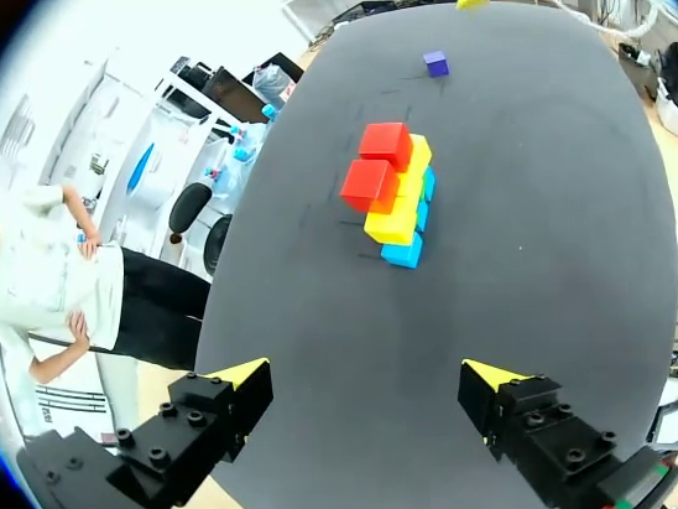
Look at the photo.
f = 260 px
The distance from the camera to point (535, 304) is 18.7 centimetres.
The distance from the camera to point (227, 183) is 126.5 centimetres.
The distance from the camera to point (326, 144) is 38.6 centimetres.
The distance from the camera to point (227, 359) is 37.1 centimetres.
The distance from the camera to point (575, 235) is 17.7 centimetres.
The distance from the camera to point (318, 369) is 28.5 centimetres.
